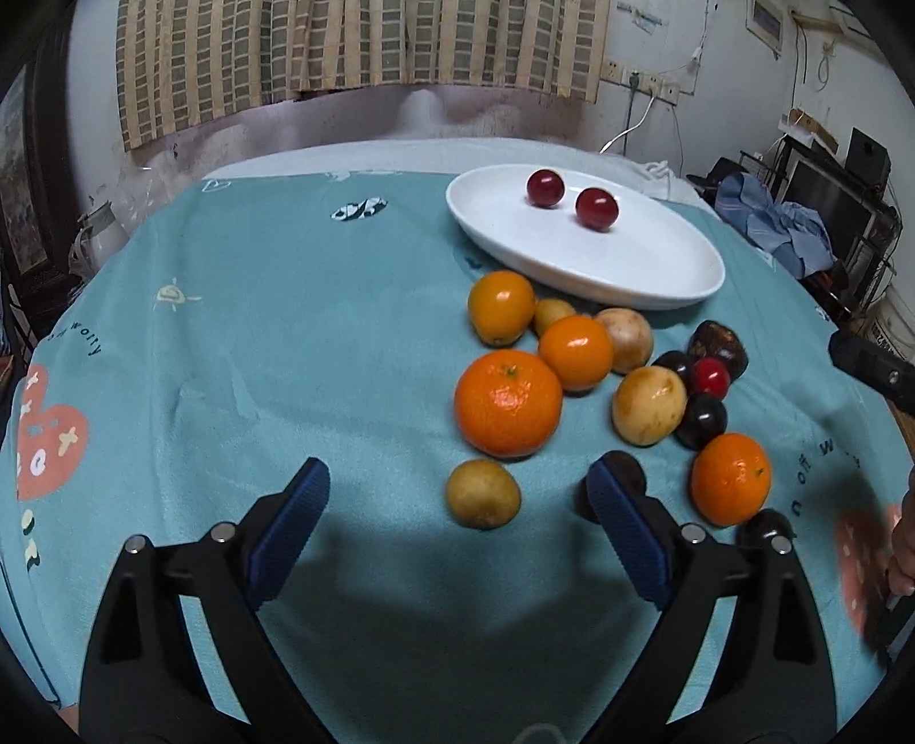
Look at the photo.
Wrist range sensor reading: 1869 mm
- Need the closer of the teal tablecloth @ <286, 344> and the small tan fruit @ <482, 494> to the camera.
- The small tan fruit.
- Hey, how wide's the small tan fruit @ <482, 494> in cm?
- 2.7cm.
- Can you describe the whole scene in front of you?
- A teal cloth with printed designs covers a broad surface, with orange, tan, dark and red round fruits scattered on it near a white plate holding two dark red ones. My gripper's two jaws reach in from the bottom of the view. Behind the surface are a patterned curtain, a wall with power sockets, and some clutter on the right.
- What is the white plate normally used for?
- It is normally used for holding or serving food.
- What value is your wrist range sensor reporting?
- 1869 mm
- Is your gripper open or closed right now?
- It is open.
